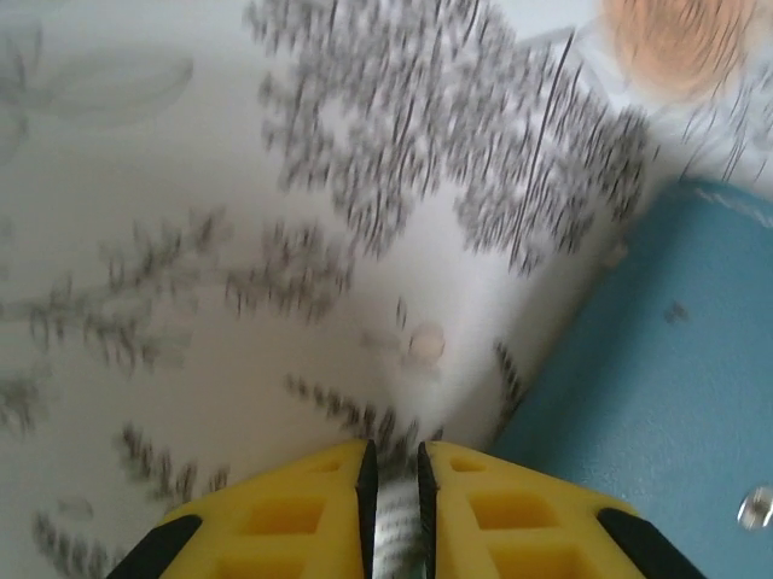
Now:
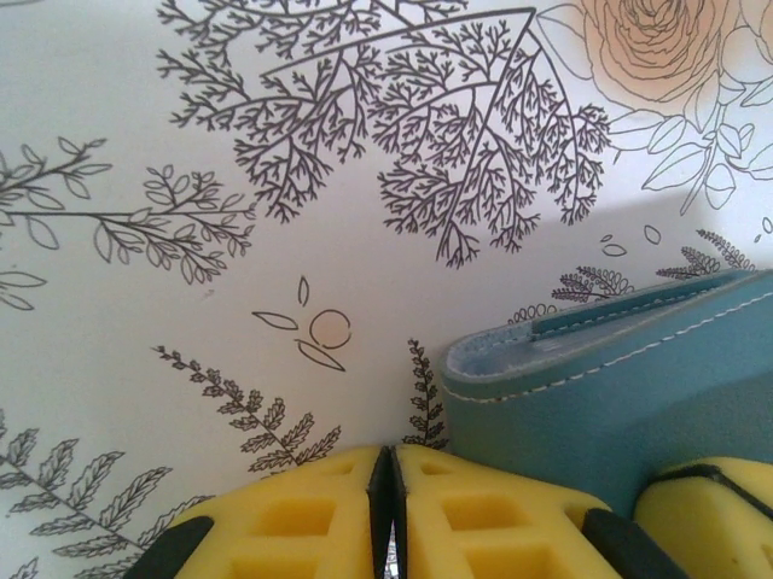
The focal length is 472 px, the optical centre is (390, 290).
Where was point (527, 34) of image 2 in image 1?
[568, 55]
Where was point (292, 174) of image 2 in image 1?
[382, 214]
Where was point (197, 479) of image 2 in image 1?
hidden
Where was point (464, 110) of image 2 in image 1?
[520, 134]
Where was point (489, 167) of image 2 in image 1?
[547, 181]
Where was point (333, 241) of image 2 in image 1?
[422, 267]
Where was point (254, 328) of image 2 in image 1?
[363, 353]
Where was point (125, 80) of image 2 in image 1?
[236, 157]
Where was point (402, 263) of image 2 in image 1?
[481, 277]
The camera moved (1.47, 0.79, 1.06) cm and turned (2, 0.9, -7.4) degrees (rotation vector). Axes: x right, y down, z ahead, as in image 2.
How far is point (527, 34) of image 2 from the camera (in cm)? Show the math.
Same point in image 1: (568, 55)
Lens distortion: small
With the camera's turn undone = (568, 55) rotated by (-2, -0.9, 7.4) degrees = (584, 100)
Disparity in y = 100 − 34 = 66 px
Pixels from centre = 100 − 290 = -190 px
Depth = (focal length × move down − pixels from centre × move ahead) / disparity = (472 × 0.79 − (-190) × 1.06) / 66 = (372.88 − (-201.4)) / 66 = 574.28 / 66 = 8.7 cm
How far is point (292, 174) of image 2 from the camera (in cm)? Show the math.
Same point in image 1: (382, 214)
Lens distortion: small
With the camera's turn undone = (382, 214) rotated by (-2, -0.9, 7.4) degrees = (383, 230)
Disparity in x = 383 − 292 = 91 px
Pixels from centre = 383 − 390 = -7 px
Depth = (focal length × move right − pixels from centre × move ahead) / disparity = (472 × 1.47 − (-7) × 1.06) / 91 = (693.84 − (-7.42)) / 91 = 701.26 / 91 = 7.7 cm
